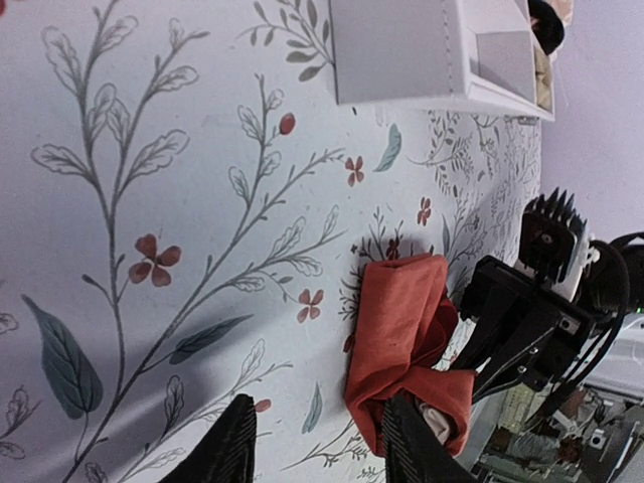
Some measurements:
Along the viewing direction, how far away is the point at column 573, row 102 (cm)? Approximately 51.1 cm.
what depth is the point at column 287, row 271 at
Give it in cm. It's roughly 11.4 cm from the lens.
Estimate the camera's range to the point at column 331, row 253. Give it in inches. It's about 5.1 in away.
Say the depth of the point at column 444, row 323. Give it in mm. Somewhere near 189 mm.
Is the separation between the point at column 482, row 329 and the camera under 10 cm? No
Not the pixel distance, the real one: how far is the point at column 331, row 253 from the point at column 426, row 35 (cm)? Somewhere around 8.3 cm.
